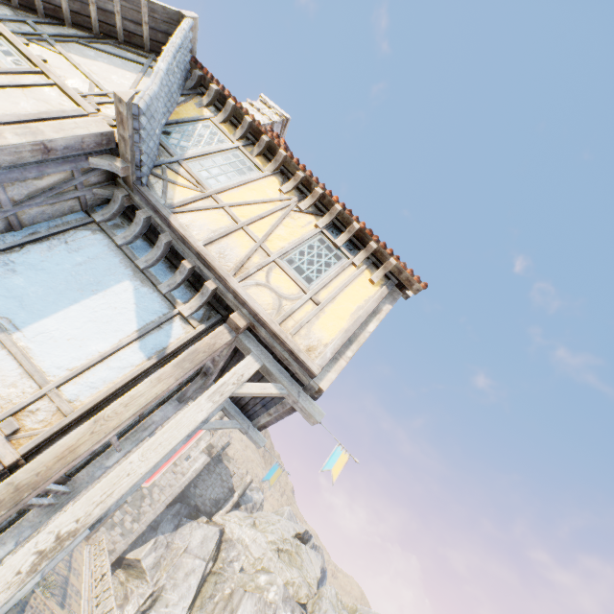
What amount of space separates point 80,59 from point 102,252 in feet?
12.0

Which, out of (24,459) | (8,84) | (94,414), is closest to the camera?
(24,459)

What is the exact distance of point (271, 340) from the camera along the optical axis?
456 centimetres

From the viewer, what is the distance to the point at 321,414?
15.3 feet

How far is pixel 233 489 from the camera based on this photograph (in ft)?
125

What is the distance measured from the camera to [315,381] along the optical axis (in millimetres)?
4508

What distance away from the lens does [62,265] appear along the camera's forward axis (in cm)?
427

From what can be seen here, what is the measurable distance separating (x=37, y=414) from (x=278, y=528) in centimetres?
4225

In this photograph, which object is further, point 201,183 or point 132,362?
point 201,183

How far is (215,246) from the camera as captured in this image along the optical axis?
15.8 ft

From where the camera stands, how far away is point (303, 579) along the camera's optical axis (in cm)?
3244

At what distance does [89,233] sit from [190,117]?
3.13 metres

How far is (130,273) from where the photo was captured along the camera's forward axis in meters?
4.63

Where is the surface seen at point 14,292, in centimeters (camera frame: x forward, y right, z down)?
(387, -368, -19)

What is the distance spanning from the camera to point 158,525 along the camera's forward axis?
31.8 m

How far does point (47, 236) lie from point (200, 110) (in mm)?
3958

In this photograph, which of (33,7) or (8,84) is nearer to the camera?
(8,84)

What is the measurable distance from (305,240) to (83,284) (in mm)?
3533

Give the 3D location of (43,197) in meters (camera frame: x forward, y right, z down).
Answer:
(4.17, -3.58, -1.49)

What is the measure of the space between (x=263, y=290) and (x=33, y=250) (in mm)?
3160

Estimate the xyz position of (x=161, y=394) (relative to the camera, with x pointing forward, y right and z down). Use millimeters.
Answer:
(3926, -1859, 1123)

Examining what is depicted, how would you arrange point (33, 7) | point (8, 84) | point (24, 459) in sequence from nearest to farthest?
point (24, 459) → point (8, 84) → point (33, 7)

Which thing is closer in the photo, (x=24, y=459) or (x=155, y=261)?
(x=24, y=459)
